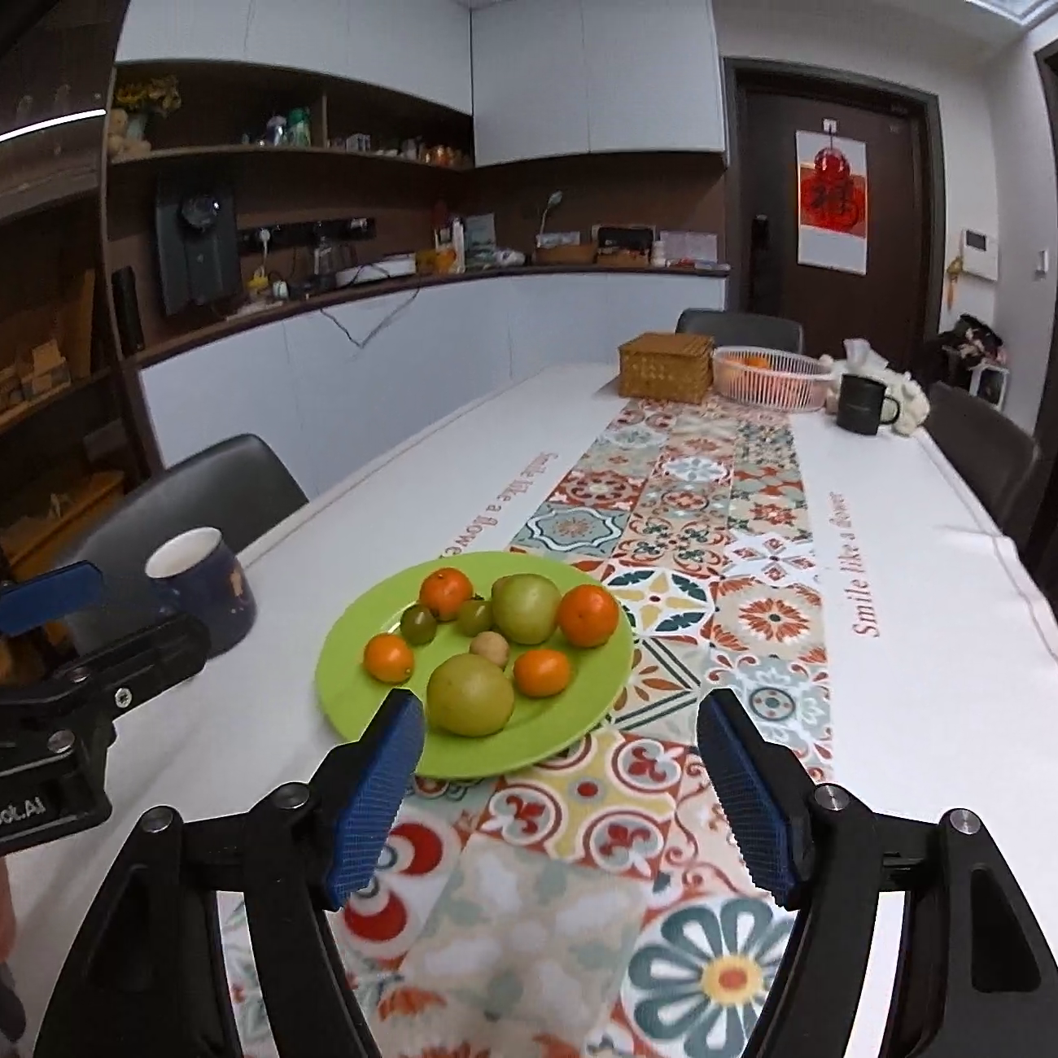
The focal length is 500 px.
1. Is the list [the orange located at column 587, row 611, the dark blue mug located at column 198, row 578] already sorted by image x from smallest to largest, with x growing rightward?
No
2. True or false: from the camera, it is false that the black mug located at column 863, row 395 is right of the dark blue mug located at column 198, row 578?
False
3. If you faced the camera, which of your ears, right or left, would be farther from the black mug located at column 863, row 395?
Right
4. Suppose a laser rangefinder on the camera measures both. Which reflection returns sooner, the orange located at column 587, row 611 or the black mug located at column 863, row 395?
The orange
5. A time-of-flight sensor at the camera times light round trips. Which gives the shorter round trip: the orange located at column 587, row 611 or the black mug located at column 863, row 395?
The orange
